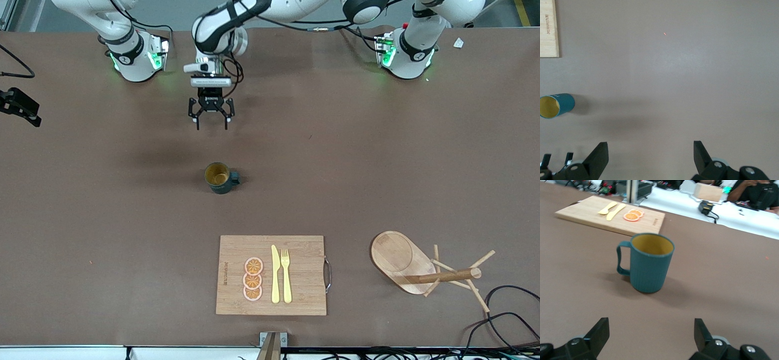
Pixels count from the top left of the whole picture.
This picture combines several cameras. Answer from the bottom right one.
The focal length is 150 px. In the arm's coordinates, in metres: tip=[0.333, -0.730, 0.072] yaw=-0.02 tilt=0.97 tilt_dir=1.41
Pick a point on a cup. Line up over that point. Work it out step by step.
Cup: pixel (650, 268)
Going straight down, the gripper lands at: (643, 352)
Error right in the picture ~ -0.005 m (measured parallel to the ground, though from here the point appears right of the landing spot)
Error up in the picture ~ 0.114 m
Picture right, in the arm's axes = (cos(yaw), sin(yaw)) = (cos(-0.02), sin(-0.02)) = (1.000, -0.020)
Picture up, in the arm's axes = (-sin(yaw), cos(yaw)) = (0.020, 1.000)
Move = error right * picture right + error up * picture up = -0.005 * (1.000, -0.020) + 0.114 * (0.020, 1.000) = (-0.003, 0.114) m
Target = tip + move = (0.333, -0.730) + (-0.003, 0.114) = (0.330, -0.616) m
Length of the move = sqrt((-0.003)**2 + 0.114**2) = 0.114 m
Lined up before the move (within 0.02 m)? 0.114 >= 0.02, so no
